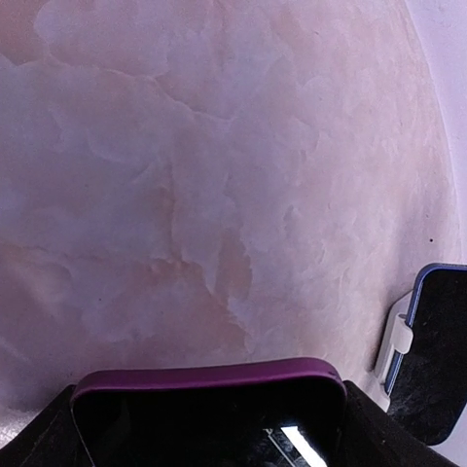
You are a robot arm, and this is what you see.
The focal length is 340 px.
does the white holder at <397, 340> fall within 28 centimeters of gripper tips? Yes
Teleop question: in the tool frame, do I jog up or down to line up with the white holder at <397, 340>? Down
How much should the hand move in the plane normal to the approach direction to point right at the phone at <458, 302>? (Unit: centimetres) 14.9 centimeters right, then 2.0 centimeters down
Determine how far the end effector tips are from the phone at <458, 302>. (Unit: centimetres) approx 16.3 centimeters
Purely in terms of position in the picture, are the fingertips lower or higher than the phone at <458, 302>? Lower
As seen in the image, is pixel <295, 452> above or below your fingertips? Below
